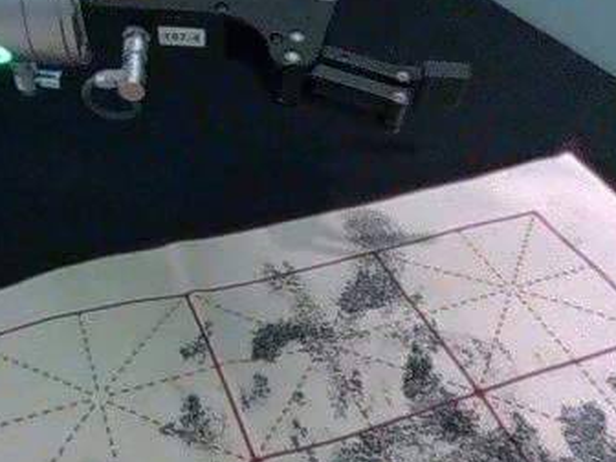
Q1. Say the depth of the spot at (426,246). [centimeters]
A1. ~37.1 centimeters

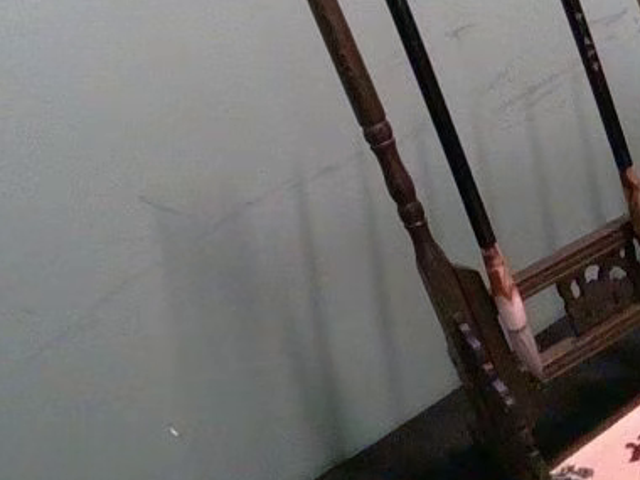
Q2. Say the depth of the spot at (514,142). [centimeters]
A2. ~40.8 centimeters

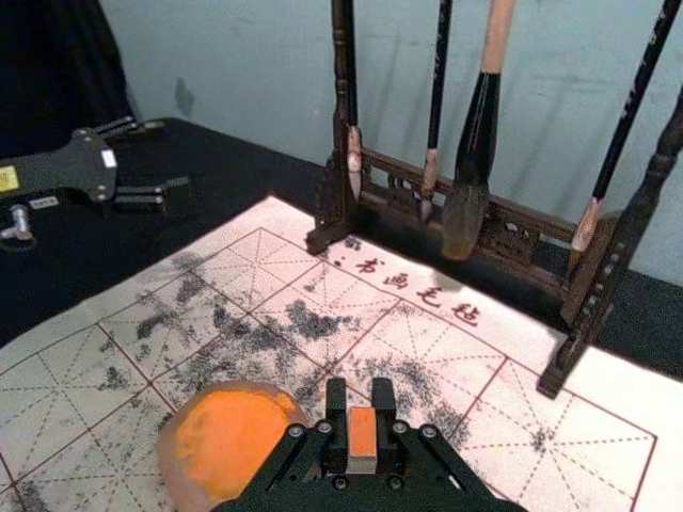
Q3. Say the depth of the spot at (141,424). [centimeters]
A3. ~30.1 centimeters

